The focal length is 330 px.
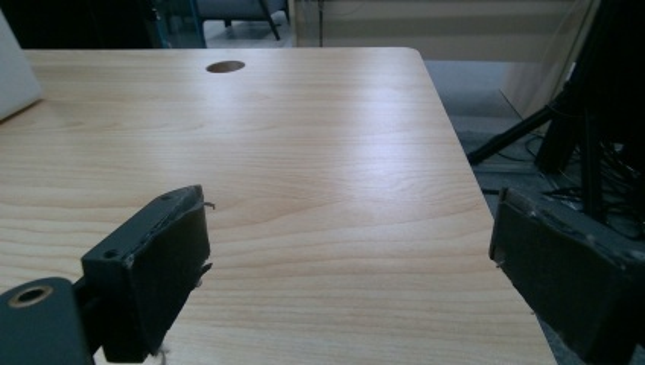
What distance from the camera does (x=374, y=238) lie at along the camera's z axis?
0.178 m

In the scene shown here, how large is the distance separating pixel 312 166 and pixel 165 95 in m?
0.217

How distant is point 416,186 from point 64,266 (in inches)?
7.99

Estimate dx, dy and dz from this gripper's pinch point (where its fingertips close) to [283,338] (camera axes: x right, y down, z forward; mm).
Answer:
(-24, 56, 23)

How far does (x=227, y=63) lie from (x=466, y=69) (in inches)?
80.61

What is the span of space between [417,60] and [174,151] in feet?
1.032

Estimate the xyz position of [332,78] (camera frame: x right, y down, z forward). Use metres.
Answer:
(0.013, -0.119, 0.374)

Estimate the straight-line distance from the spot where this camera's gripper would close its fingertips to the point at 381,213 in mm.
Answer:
85

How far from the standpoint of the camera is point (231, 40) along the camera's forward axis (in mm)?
1937

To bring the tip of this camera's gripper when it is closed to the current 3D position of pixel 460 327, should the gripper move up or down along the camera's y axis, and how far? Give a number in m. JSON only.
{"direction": "down", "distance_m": 0.052}

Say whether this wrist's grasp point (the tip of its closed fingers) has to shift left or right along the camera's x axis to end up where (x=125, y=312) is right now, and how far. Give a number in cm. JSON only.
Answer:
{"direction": "left", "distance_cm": 4.6}

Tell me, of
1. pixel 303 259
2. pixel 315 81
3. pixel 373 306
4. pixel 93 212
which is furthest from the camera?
pixel 315 81

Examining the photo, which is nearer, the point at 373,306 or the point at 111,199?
the point at 373,306

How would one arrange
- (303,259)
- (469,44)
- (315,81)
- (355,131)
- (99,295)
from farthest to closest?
(469,44)
(315,81)
(355,131)
(303,259)
(99,295)

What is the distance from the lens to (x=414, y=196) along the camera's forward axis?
20.4 centimetres

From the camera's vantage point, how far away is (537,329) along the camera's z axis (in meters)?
0.135

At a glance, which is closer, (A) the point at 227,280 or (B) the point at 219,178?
(A) the point at 227,280

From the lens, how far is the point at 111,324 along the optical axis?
6.3 cm

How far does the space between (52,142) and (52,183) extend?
2.77 inches

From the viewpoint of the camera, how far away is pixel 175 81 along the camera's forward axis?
38.6 cm

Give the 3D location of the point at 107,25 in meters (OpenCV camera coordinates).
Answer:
(-0.636, -0.471, 0.973)

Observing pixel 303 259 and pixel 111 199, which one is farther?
pixel 111 199

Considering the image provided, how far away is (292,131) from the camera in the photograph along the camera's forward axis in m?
0.277

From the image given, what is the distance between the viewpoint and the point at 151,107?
327 mm

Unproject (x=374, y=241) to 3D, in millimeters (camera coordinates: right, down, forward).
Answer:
(29, 31, 177)

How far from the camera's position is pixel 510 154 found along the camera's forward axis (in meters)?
1.346
